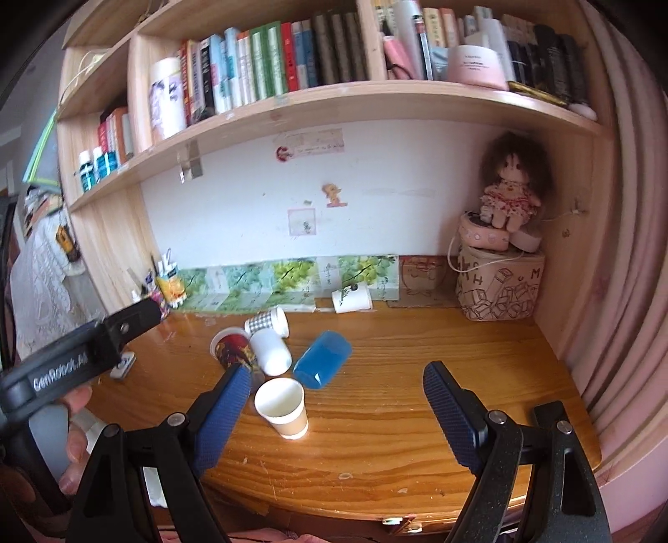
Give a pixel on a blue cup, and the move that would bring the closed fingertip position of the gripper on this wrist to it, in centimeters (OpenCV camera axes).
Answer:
[322,359], offset (-2.7, 7.6, 30.6)

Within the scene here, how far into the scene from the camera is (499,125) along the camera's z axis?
1.311ft

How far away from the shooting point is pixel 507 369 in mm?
404

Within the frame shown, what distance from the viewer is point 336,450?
333 millimetres

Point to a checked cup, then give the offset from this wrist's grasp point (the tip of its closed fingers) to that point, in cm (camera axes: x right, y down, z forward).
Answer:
(267, 322), offset (-15.1, 2.2, 40.6)

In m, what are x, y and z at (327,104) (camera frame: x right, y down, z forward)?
(-0.014, -0.248, 0.269)

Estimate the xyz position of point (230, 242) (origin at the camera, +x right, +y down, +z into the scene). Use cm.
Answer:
(-31.3, -15.3, 69.2)

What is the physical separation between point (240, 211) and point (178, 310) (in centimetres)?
39.6

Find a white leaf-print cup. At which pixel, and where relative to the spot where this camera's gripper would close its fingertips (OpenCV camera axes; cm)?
(352, 299), offset (3.2, -2.6, 46.8)

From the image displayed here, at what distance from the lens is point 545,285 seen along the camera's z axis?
0.447m

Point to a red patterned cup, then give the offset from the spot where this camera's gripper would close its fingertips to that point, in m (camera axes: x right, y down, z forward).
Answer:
(232, 350), offset (-0.198, 0.067, 0.316)

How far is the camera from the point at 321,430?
365 millimetres

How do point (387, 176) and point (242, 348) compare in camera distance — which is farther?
point (387, 176)

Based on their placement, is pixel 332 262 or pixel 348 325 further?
pixel 332 262

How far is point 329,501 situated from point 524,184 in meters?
0.656

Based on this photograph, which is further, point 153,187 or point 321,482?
point 153,187

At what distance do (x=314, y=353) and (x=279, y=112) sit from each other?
0.389 m

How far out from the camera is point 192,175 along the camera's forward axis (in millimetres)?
592

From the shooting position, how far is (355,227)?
622 mm

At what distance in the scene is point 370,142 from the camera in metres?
0.505

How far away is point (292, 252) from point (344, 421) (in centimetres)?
46.0
